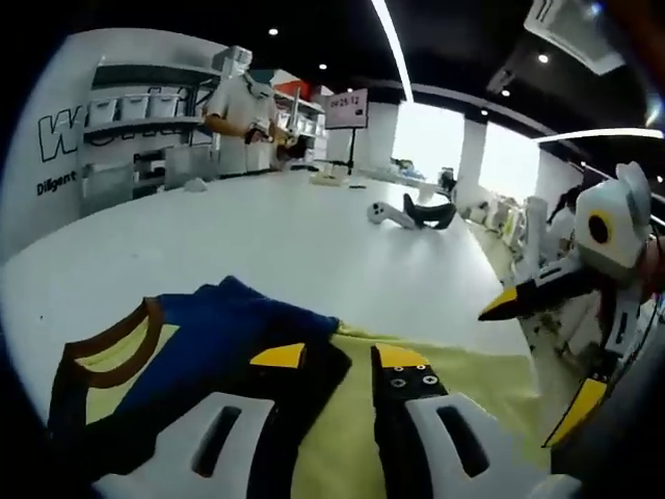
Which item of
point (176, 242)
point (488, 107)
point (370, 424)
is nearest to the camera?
point (370, 424)

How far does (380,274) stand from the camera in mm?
331

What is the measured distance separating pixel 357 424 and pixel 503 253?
4.185 m

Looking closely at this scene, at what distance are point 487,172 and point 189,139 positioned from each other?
605.7 centimetres

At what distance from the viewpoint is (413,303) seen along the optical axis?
0.896 ft

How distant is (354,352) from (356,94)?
76.87 inches

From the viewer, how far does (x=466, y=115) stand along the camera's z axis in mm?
4117

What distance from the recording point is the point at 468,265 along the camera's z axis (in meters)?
0.407

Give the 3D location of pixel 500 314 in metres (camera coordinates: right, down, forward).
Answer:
(0.159, 0.064, 0.166)

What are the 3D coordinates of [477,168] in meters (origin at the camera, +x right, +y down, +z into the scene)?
(3.471, -1.990, 4.441)

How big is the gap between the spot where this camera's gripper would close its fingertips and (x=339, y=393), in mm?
66

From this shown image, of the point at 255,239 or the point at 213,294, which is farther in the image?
the point at 255,239

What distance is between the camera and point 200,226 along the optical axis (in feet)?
1.364

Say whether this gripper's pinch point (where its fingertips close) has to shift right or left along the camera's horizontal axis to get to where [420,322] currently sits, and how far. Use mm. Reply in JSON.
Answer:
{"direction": "right", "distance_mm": 100}

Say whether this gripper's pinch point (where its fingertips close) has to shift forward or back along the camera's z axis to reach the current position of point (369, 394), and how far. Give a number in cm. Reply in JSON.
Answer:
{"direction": "forward", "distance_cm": 2.4}

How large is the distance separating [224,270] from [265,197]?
48.7cm

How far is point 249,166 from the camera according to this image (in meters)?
1.227

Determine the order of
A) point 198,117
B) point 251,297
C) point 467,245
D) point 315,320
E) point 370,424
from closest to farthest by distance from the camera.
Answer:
point 370,424 < point 315,320 < point 251,297 < point 467,245 < point 198,117

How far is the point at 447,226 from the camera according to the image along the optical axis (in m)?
0.608

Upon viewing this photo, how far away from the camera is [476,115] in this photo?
397.7cm

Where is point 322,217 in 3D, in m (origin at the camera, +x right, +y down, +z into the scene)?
(-0.039, -0.080, 0.562)

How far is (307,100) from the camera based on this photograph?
3972mm

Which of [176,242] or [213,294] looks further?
[176,242]

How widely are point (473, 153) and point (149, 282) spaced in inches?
237.49

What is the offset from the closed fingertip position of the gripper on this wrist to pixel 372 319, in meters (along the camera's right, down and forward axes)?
(0.041, 0.029, 0.113)

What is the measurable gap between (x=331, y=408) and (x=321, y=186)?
3.277 feet
